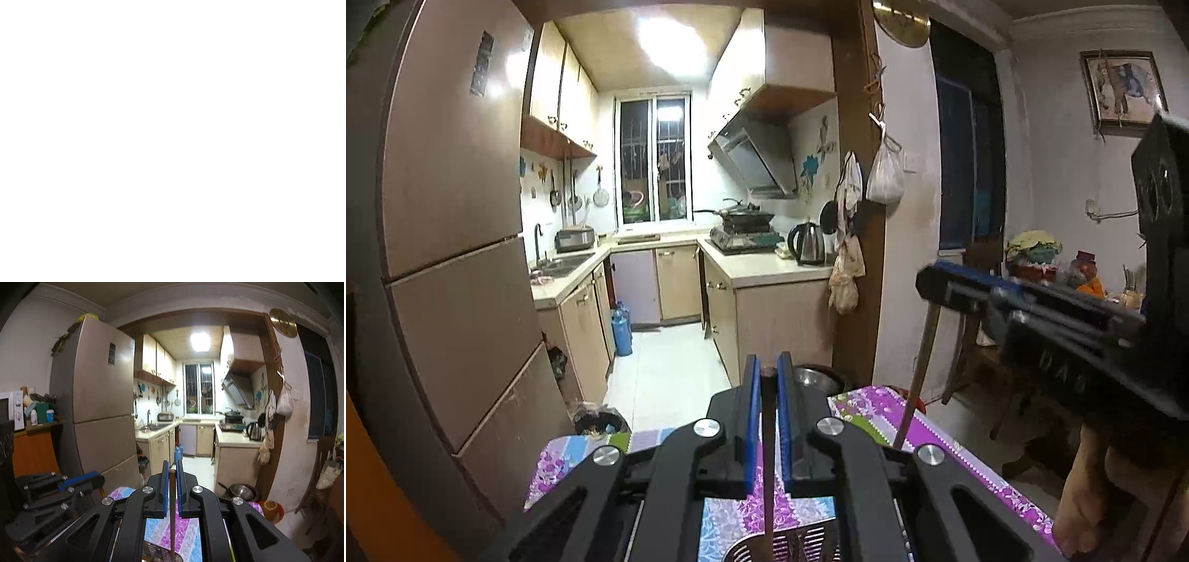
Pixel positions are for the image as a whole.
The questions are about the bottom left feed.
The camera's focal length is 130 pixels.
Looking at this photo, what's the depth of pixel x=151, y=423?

I'd say 260.4 cm.

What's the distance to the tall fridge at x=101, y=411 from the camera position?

Roughly 75.7 cm.

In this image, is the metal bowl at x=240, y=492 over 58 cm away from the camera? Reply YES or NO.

YES

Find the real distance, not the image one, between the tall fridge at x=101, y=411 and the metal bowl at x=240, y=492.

~151.6 cm

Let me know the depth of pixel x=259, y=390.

The depth is 138.5 cm.

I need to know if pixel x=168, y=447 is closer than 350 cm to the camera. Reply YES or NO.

YES

